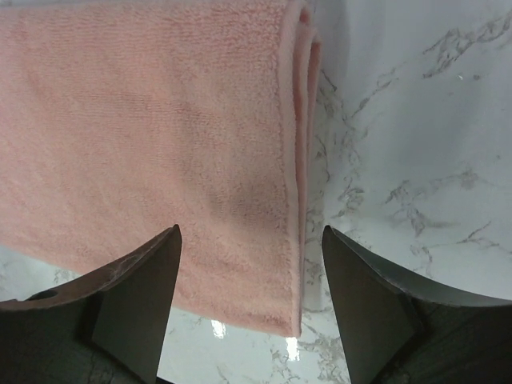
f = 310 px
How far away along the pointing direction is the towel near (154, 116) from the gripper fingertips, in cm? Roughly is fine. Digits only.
5
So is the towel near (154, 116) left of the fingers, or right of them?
left
